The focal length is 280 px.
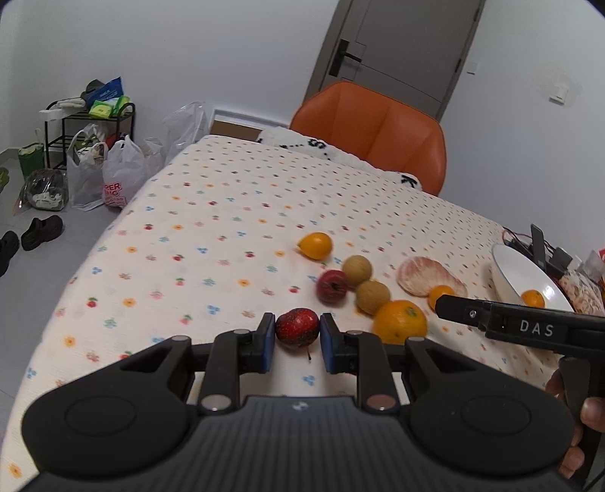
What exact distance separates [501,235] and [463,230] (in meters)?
0.184

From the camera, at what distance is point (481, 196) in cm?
120.3

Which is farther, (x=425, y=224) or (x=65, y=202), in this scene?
(x=65, y=202)

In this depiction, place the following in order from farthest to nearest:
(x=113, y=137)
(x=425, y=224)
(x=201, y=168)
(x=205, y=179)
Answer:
(x=113, y=137)
(x=425, y=224)
(x=201, y=168)
(x=205, y=179)

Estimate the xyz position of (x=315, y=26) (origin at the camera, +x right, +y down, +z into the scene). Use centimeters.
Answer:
(7.3, -121.8, 121.1)

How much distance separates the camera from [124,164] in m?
1.086

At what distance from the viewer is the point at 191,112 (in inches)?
48.72

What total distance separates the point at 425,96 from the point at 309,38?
79.6 cm

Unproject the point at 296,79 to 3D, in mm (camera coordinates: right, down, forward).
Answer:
(-30, -948, 1405)

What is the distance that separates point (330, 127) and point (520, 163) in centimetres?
92.4

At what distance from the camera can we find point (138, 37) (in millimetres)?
1087

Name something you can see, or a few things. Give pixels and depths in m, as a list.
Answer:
- speckled red fruit [297, 328]: 0.143 m

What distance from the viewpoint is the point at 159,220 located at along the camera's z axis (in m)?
0.217

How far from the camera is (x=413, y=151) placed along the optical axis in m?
0.753

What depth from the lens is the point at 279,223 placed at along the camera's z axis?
26.9 cm

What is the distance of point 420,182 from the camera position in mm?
731

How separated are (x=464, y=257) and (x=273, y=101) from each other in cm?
146.3

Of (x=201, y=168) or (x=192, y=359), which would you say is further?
(x=201, y=168)
